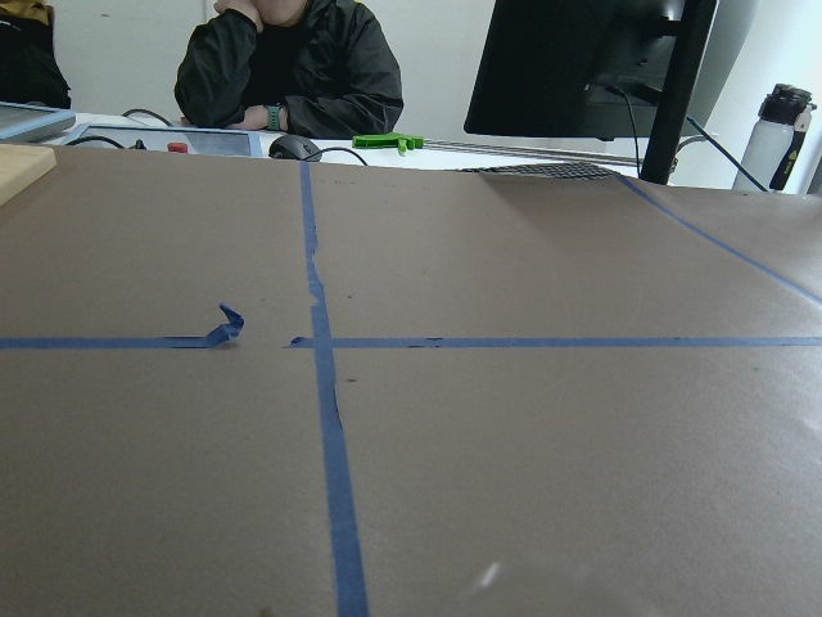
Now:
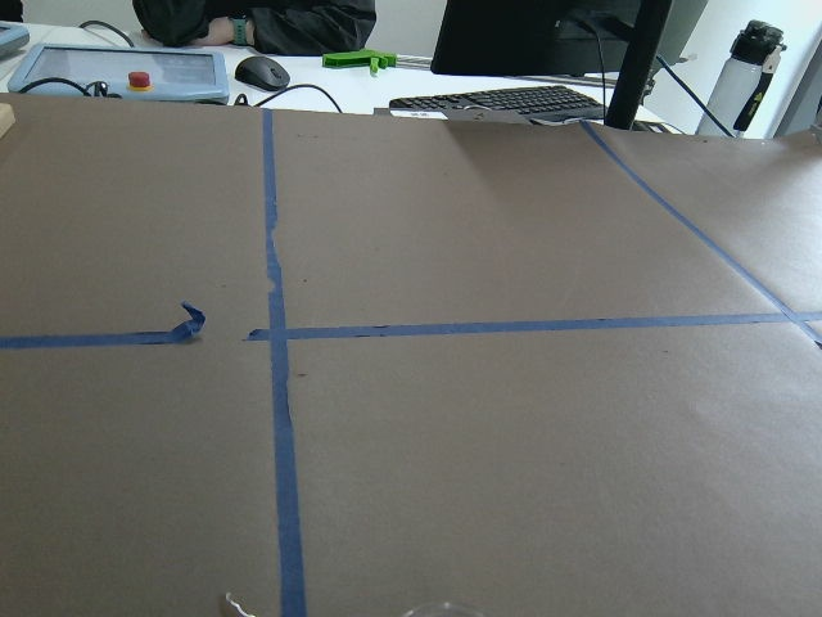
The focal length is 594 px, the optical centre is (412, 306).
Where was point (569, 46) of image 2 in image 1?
[600, 109]
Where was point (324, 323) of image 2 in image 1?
[372, 334]
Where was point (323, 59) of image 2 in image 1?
[353, 141]
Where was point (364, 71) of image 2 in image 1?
[392, 151]
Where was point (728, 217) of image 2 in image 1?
[788, 255]
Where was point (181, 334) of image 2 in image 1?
[217, 339]
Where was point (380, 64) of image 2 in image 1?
[408, 146]
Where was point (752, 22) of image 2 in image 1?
[778, 85]
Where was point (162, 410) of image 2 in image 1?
[194, 409]
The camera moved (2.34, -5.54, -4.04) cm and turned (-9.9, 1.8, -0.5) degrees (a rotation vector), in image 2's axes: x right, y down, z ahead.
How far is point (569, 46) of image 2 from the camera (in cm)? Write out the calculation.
In image 1: (600, 109)
Lens distortion: small
With the camera's turn undone = (600, 109) rotated by (9.9, -1.8, 0.5) degrees = (595, -9)
Parallax in y = -9 - 46 = -55 px
Pixels from centre = -9 - 306 = -315 px
Depth = (focal length · move down - pixels from centre · move ahead) / parallax = (594 · (-5.54) - (-315) · (-4.04)) / (-55) = (-3290.76 - 1272.6) / (-55) = -4563.36 / (-55) = 83.0 cm
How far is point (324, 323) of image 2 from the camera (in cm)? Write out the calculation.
In image 1: (372, 334)
Lens distortion: small
With the camera's turn undone = (372, 334) rotated by (9.9, -1.8, 0.5) degrees = (353, 230)
Parallax in y = 230 - 323 = -93 px
Pixels from centre = 230 - 306 = -76 px
Depth = (focal length · move down - pixels from centre · move ahead) / parallax = (594 · (-5.54) - (-76) · (-4.04)) / (-93) = (-3290.76 - 307.04) / (-93) = -3597.8 / (-93) = 38.7 cm
